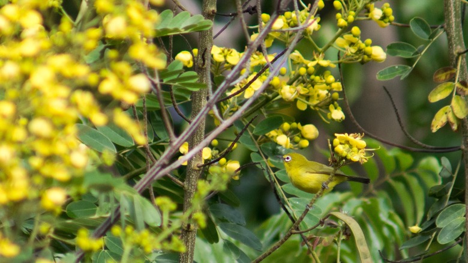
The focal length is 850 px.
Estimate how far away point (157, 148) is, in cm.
136.2
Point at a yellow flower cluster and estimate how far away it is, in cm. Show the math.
Location: (146, 239)
Endpoints: (110, 230), (185, 248)
Size in pixels = sqrt((185 - 110)^2 + (248 - 230)^2) = 77 px
True size: about 7.6 cm
Distance = focal length * true size / size in pixels = 850 * 7.6 / 77 = 83.9 cm
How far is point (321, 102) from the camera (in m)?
1.385
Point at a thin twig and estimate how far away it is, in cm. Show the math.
Location: (196, 120)
Endpoints: (77, 261), (277, 14)
Size in pixels = sqrt((277 - 77)^2 + (261 - 14)^2) = 318 px
True size: about 33.6 cm
Distance = focal length * true size / size in pixels = 850 * 33.6 / 318 = 89.8 cm
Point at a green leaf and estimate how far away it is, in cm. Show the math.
Location: (180, 23)
Endpoints: (156, 25), (212, 22)
Size in pixels = sqrt((212 - 156)^2 + (25 - 22)^2) = 56 px
True size: about 7.4 cm
Distance = focal length * true size / size in pixels = 850 * 7.4 / 56 = 112.3 cm
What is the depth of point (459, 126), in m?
1.361
